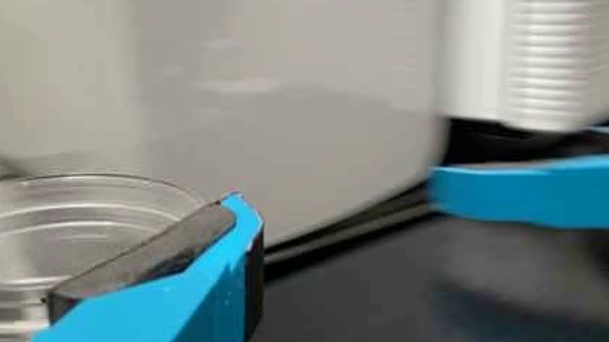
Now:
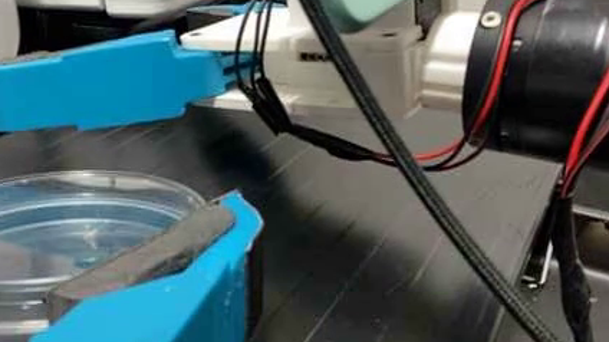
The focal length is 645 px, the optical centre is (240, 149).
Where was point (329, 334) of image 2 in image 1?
out of view
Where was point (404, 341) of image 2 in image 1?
out of view
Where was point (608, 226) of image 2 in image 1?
out of view
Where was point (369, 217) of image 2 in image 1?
out of view
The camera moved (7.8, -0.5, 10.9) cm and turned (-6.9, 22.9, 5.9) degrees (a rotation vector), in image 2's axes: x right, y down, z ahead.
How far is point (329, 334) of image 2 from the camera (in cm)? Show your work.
Same point in image 1: out of view, so can't triangulate
Depth by eye ≈ 18.4 cm
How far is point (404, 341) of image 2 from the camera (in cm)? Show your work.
Same point in image 1: out of view, so can't triangulate
Depth by eye ≈ 18.1 cm
